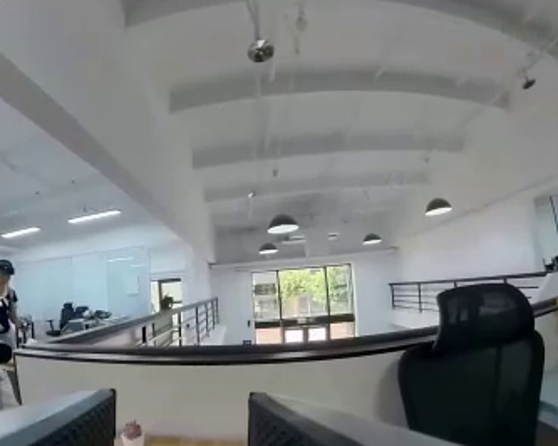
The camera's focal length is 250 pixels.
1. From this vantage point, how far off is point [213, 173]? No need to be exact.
5.1 m.
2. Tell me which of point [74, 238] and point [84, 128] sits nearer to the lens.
Point [84, 128].
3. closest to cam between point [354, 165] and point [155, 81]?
Point [155, 81].
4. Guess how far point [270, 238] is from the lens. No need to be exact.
7.2 m.
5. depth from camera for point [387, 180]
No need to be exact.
6.4 m.
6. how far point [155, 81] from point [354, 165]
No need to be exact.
4.3 m.
